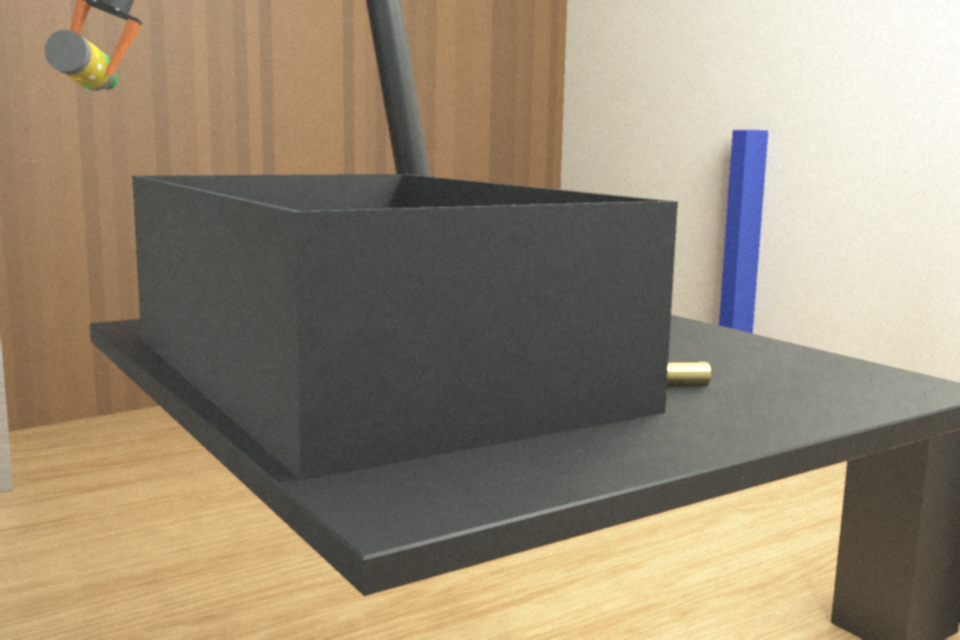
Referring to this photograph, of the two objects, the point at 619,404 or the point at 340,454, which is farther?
the point at 619,404

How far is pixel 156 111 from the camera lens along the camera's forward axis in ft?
11.07

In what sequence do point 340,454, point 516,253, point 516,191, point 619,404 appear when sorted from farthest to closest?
point 516,191
point 619,404
point 516,253
point 340,454

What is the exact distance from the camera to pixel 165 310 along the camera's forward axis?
112.4 cm

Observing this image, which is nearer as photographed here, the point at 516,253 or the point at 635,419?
the point at 516,253

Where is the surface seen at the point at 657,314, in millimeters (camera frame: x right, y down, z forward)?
(179, -6, 939)

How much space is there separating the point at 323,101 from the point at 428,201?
2605 mm

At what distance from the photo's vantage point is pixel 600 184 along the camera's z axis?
4.51 metres

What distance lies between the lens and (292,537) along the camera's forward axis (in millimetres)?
2432

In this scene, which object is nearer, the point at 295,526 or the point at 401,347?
the point at 295,526

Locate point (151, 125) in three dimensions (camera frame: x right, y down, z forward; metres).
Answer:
(-1.191, -0.705, 3.370)

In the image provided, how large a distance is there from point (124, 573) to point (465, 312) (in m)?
1.74

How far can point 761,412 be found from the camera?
0.98 metres

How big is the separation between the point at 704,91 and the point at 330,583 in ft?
9.01

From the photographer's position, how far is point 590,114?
4514mm

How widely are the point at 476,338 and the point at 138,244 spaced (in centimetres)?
60.7

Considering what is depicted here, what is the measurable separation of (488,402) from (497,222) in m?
0.16

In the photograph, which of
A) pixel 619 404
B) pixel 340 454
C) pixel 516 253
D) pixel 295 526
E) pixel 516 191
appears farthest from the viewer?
pixel 516 191

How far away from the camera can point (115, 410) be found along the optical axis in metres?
3.46

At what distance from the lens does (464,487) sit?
755 millimetres

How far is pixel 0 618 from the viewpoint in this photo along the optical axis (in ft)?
6.58

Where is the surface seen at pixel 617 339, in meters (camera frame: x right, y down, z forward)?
(0.136, 0.019, 0.917)

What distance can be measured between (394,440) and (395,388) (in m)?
0.05
